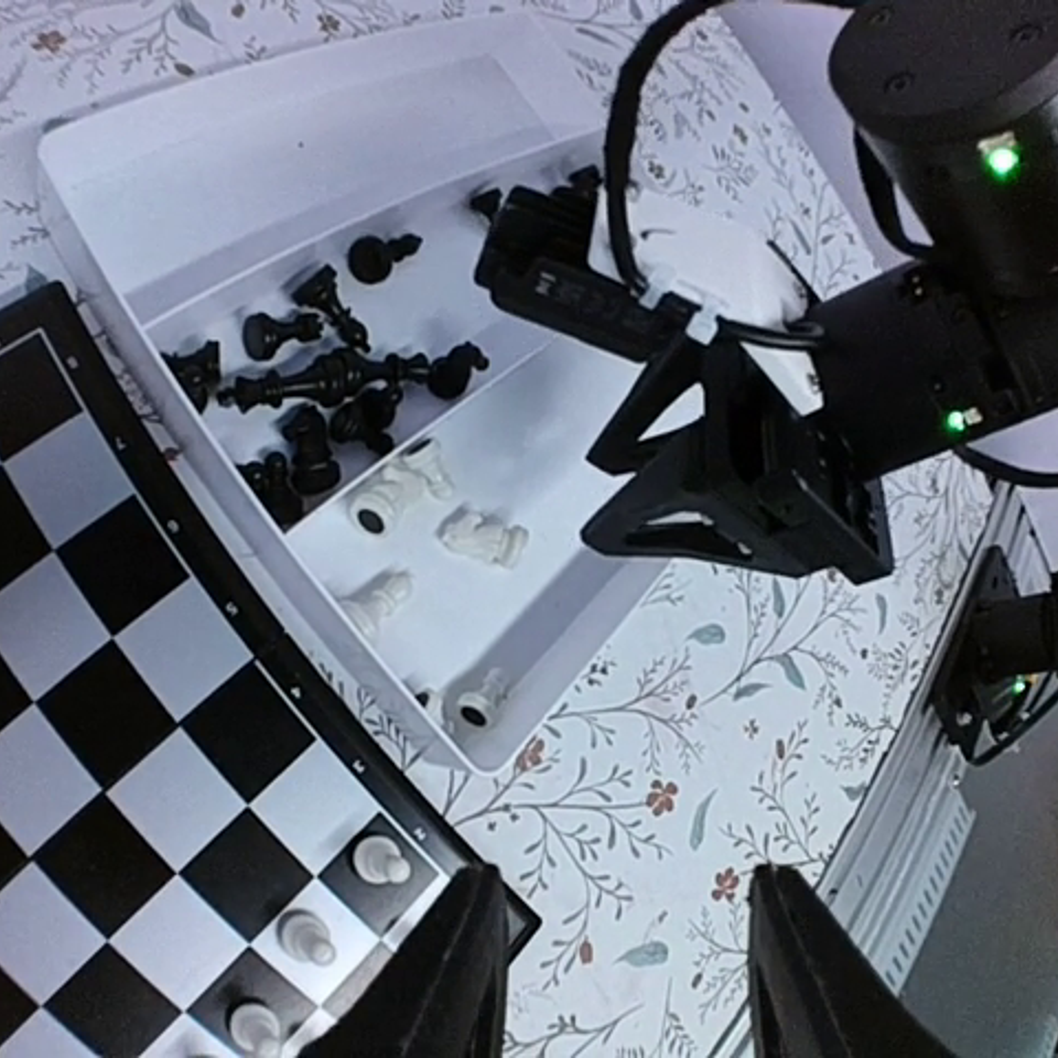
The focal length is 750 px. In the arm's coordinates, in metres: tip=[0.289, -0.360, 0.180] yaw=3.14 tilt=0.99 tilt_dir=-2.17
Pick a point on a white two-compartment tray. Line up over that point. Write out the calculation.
White two-compartment tray: pixel (199, 197)
Going straight down, the gripper lands at: (301, 807)
Offset right in the image ≈ -0.072 m
Offset up in the image ≈ 0.214 m
Image right, in the arm's axes = (cos(yaw), sin(yaw)) = (cos(3.14), sin(3.14)) = (-1.000, 0.002)
Image up, in the arm's axes = (-sin(yaw), cos(yaw)) = (-0.002, -1.000)
Move = offset right × image right + offset up × image up = -0.072 × (-1.000, 0.002) + 0.214 × (-0.002, -1.000) = (0.072, -0.214) m
Target = tip + move = (0.289, -0.360) + (0.072, -0.214) = (0.361, -0.574) m
Length of the move = √(0.072² + (-0.214)²) = 0.226 m
Lined up already (within 0.02 m)? 0.226 ≥ 0.02, so no
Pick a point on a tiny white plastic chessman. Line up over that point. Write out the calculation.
Tiny white plastic chessman: pixel (472, 534)
Going straight down, the gripper lands at: (301, 807)
Offset right in the image ≈ 0.063 m
Offset up in the image ≈ 0.104 m
Image right, in the arm's axes = (cos(yaw), sin(yaw)) = (cos(3.14), sin(3.14)) = (-1.000, 0.002)
Image up, in the arm's axes = (-sin(yaw), cos(yaw)) = (-0.002, -1.000)
Move = offset right × image right + offset up × image up = 0.063 × (-1.000, 0.002) + 0.104 × (-0.002, -1.000) = (-0.063, -0.104) m
Target = tip + move = (0.289, -0.360) + (-0.063, -0.104) = (0.226, -0.464) m
Length of the move = √((-0.063)² + (-0.104)²) = 0.122 m
Lined up already (within 0.02 m)? 0.122 ≥ 0.02, so no
